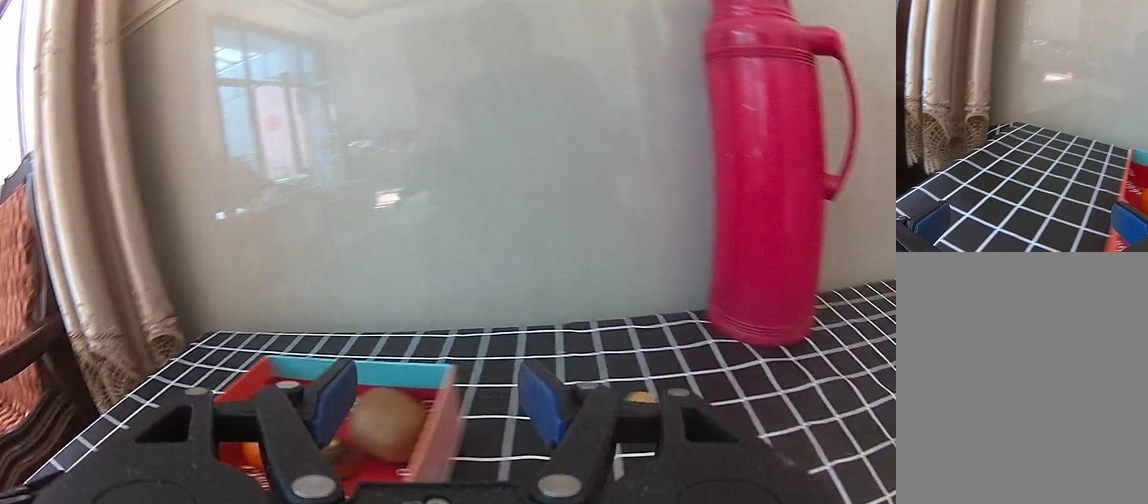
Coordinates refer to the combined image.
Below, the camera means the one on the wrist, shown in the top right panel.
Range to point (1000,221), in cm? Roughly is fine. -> About 25 cm from the camera.
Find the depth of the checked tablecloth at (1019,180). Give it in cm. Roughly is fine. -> 33 cm.
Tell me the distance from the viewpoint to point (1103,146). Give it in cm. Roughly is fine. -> Somewhere near 48 cm.
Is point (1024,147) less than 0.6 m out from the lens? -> Yes
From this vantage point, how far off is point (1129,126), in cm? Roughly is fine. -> Maybe 52 cm.
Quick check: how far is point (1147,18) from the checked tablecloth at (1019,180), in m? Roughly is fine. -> Estimated: 0.43 m.
